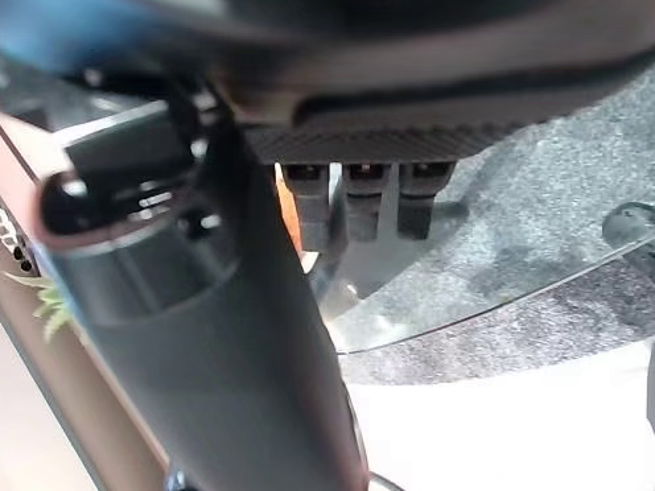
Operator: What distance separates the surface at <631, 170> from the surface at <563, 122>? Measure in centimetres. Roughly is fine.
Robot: 4 centimetres or so.
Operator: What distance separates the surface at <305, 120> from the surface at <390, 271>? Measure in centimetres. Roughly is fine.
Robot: 26 centimetres or so.
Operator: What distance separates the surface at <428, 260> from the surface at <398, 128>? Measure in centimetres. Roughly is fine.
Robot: 25 centimetres or so.
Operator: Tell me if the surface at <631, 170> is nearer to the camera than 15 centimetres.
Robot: No
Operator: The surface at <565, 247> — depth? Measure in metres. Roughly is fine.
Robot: 0.24 metres or so.
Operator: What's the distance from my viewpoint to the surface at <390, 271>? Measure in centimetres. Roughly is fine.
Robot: Maybe 32 centimetres.
